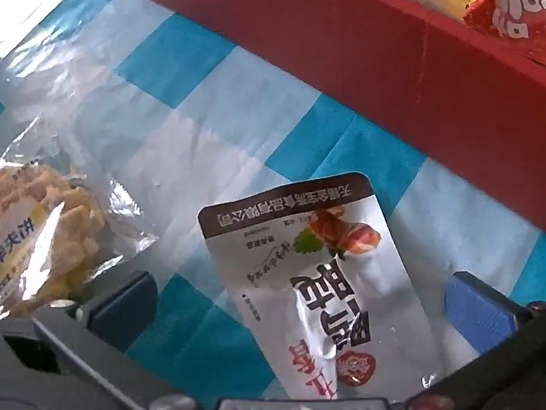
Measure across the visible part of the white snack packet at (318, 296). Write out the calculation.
Actual size ≈ 5.8 cm
Edge pixels: (247, 327), (401, 262)
Size in the image = √((401 - 247)² + (327 - 262)²) = 167 px
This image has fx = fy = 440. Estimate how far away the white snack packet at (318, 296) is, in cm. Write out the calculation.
Depth = focal length × actual size / size in the image = 440 × 5.8 / 167 = 15.3 cm
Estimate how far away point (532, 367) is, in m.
0.067
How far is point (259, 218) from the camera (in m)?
0.152
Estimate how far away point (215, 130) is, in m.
0.193
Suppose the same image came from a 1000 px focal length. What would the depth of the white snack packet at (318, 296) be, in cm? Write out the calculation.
Depth = focal length × actual size / size in the image = 1000 × 5.8 / 167 = 34.7 cm
